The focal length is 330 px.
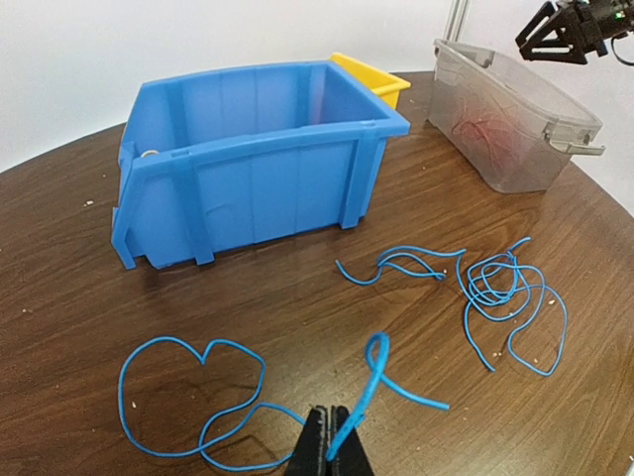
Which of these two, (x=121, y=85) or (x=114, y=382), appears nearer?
(x=114, y=382)

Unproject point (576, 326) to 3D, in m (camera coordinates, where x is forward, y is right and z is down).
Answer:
(0.266, 0.254, 0.080)

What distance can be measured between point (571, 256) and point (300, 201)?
12.92 inches

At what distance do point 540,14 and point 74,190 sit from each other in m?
0.61

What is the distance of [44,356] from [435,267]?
0.35m

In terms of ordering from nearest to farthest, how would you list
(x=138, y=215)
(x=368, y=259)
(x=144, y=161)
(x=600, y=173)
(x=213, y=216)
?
(x=144, y=161)
(x=138, y=215)
(x=213, y=216)
(x=368, y=259)
(x=600, y=173)

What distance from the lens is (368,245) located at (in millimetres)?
307

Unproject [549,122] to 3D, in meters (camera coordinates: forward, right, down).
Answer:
(0.285, 0.240, -0.134)

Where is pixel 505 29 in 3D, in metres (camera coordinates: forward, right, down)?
(0.547, 0.393, -0.477)

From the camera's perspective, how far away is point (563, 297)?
11.43 inches

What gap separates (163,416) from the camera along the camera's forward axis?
189 mm

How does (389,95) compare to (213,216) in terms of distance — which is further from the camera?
(389,95)

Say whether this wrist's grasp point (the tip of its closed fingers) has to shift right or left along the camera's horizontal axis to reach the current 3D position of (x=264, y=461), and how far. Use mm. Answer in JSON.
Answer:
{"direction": "left", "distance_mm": 40}

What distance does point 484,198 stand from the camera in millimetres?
378

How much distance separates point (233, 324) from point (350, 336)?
0.09 m

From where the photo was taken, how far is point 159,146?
1.018 ft

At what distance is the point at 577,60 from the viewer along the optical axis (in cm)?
25.9

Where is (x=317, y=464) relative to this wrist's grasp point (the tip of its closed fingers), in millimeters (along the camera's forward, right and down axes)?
(-31, -3, -6)

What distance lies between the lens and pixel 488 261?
310mm

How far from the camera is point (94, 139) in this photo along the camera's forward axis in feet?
1.28

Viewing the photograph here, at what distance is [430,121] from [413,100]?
84 mm

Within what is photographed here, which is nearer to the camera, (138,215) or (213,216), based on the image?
(138,215)

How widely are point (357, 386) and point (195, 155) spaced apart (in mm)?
188

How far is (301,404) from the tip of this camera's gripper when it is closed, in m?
0.13

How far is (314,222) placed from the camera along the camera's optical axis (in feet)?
1.00

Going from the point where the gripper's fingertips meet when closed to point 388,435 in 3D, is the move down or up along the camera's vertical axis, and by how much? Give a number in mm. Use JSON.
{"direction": "down", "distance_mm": 74}

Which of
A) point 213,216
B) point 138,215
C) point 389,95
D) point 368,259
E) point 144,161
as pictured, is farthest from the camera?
point 389,95
